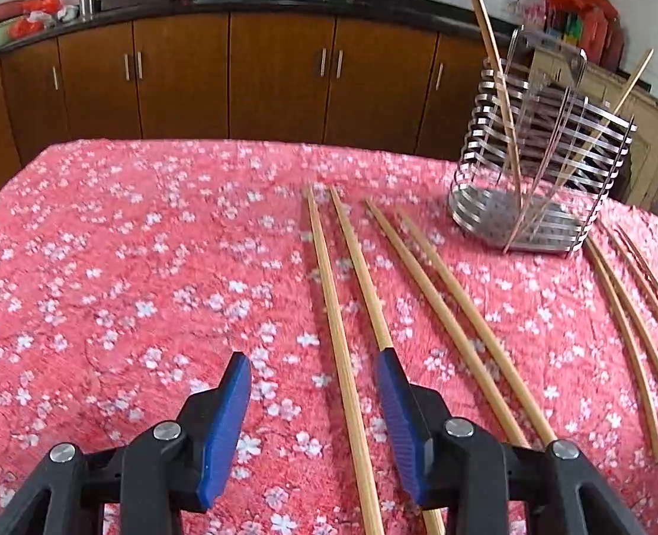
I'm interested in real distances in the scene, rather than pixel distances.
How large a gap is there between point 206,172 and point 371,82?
3.642 ft

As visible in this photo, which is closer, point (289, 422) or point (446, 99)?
point (289, 422)

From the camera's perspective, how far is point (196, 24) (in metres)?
1.006

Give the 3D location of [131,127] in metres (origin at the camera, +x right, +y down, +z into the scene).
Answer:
(-0.794, -0.567, 1.245)

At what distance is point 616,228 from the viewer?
1.091 ft

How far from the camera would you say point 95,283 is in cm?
18.8

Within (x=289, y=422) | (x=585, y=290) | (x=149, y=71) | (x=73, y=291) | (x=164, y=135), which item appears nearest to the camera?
(x=289, y=422)

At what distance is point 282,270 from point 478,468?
0.557 ft

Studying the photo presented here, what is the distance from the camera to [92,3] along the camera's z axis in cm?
117.9

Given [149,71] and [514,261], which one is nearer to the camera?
[514,261]

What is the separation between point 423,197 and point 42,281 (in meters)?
0.298

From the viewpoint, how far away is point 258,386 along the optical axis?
158 millimetres

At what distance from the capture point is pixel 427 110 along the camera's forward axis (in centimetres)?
127.4

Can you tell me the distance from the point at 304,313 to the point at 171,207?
0.138 metres

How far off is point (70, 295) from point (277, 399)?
13.9 cm

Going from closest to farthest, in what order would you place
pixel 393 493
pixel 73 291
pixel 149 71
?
pixel 393 493, pixel 73 291, pixel 149 71

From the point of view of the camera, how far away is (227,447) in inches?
3.24

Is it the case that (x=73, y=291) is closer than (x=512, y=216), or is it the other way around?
(x=73, y=291)

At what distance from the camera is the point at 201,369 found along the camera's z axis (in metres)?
0.160

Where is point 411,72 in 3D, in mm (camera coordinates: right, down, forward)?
(305, -705, 1171)

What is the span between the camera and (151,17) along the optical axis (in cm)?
95.9

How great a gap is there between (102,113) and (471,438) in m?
1.603

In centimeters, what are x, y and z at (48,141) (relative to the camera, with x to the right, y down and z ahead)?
(-125.8, -57.4, 122.0)
